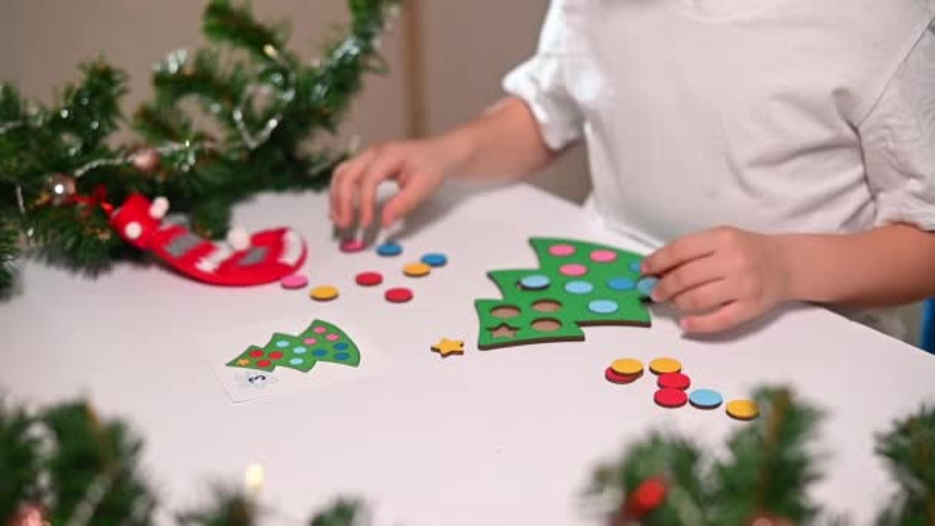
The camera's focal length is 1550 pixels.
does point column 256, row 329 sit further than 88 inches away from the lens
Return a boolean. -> false
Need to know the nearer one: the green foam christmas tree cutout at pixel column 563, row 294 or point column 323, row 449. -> point column 323, row 449
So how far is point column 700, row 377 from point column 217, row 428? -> ~13.0 inches
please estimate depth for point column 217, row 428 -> ~40.2 inches
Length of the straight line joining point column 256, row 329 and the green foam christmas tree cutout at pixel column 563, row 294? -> ~9.2 inches
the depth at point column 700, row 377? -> ~42.0 inches
